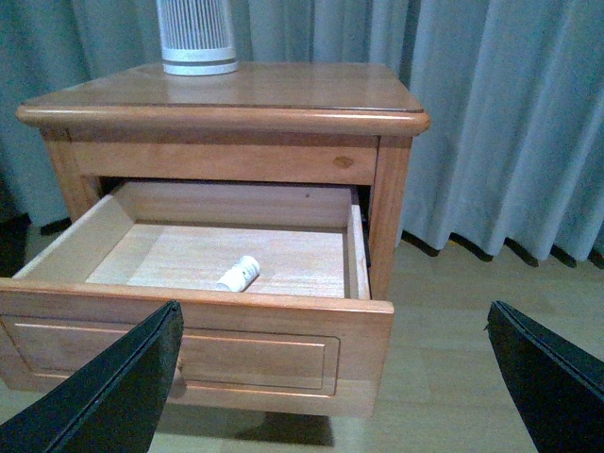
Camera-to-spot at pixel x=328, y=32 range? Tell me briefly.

The depth of the spot at pixel x=328, y=32 is 782 millimetres.

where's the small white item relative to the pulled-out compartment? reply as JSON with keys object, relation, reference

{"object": "small white item", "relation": "in", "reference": "open drawer"}

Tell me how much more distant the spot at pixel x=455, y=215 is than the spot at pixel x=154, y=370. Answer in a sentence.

Behind the spot at pixel x=154, y=370, at a greater camera distance, sits the spot at pixel x=455, y=215, by 927 millimetres.

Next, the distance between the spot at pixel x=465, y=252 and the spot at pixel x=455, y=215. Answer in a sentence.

The distance of the spot at pixel x=465, y=252 from the spot at pixel x=455, y=215 is about 150 millimetres.

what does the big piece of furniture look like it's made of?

It looks like it's made of wood.

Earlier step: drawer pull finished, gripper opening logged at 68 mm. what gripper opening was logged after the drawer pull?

68 mm

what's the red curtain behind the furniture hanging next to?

The curtain isn't red, it's blue-grey, and it hangs behind the wooden desk.

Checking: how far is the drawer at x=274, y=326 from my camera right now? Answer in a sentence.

Relative to the camera, the drawer at x=274, y=326 sits at a depth of 302 millimetres.

